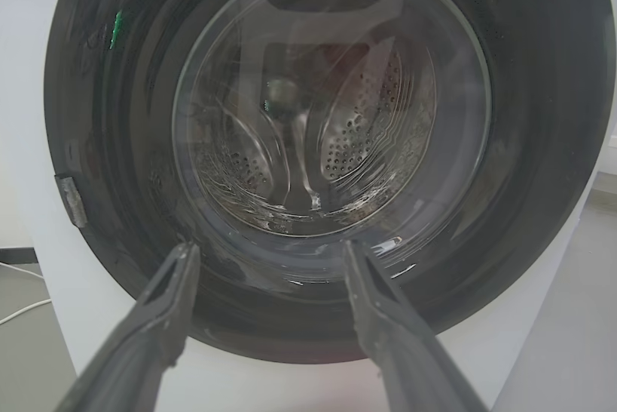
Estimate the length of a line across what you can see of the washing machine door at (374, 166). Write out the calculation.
Physical span ≈ 49.0 cm
Endpoints: (53, 166), (593, 166)
Span in the image = 593 − 53 = 540 px
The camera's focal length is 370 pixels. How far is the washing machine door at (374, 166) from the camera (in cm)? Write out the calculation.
Distance from the camera = focal length × physical span ÷ span in the image = 370 × 49.0 ÷ 540 = 33.6 cm
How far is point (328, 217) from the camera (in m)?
0.451
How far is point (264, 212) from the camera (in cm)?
43.0
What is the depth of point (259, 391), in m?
0.513
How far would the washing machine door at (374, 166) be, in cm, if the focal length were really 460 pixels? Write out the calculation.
Distance from the camera = focal length × physical span ÷ span in the image = 460 × 49.0 ÷ 540 = 41.7 cm
